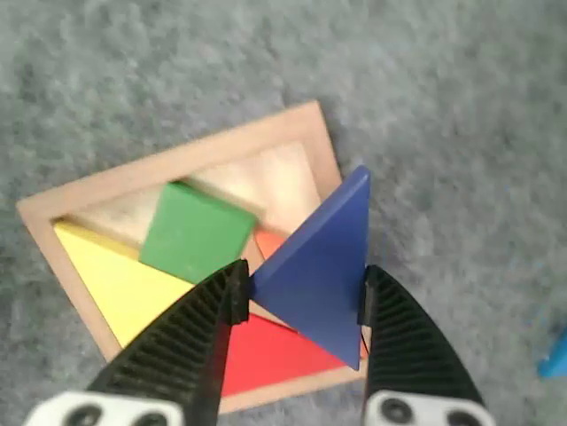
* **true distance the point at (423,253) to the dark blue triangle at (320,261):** 6.9 cm
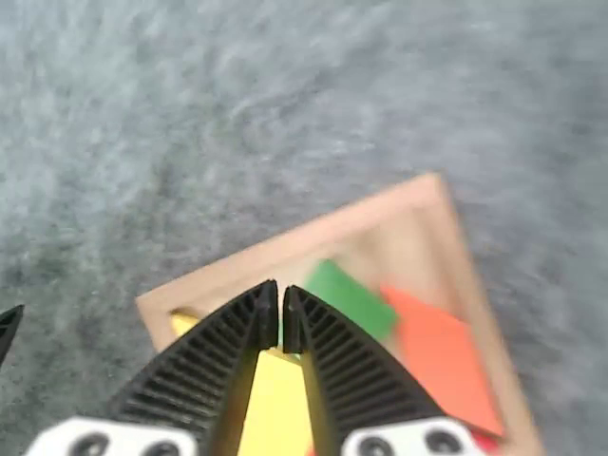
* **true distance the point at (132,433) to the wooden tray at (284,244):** 9.8 cm
